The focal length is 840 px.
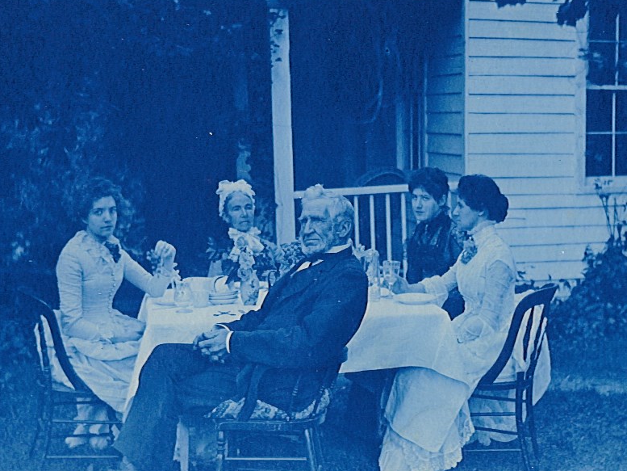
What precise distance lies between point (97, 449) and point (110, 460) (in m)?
0.11

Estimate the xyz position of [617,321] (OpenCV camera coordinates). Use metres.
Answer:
(2.39, 0.67, 6.48)

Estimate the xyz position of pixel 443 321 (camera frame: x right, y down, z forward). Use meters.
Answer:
(0.59, 0.39, 3.76)

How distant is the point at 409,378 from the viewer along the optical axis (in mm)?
3856

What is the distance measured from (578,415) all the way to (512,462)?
79 centimetres

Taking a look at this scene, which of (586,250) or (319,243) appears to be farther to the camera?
(586,250)

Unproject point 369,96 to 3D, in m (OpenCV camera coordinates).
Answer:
(0.50, -1.23, 7.42)

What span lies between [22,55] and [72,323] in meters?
2.22

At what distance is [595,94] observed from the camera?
6471 mm

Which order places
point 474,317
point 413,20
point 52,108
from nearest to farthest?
point 474,317, point 52,108, point 413,20

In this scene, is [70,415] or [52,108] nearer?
[70,415]

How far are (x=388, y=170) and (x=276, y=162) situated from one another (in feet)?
3.19

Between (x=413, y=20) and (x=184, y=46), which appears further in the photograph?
(x=413, y=20)

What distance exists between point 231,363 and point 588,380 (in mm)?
2788

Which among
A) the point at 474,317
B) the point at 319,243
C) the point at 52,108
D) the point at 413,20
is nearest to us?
the point at 319,243

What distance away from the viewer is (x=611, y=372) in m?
5.43

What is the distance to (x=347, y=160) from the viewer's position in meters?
7.64

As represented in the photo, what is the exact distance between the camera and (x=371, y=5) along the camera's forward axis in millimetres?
6932

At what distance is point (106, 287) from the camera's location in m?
4.24

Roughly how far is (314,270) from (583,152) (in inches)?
148

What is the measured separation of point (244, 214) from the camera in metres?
4.63

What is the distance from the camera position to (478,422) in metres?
4.21

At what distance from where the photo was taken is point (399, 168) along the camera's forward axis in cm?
750
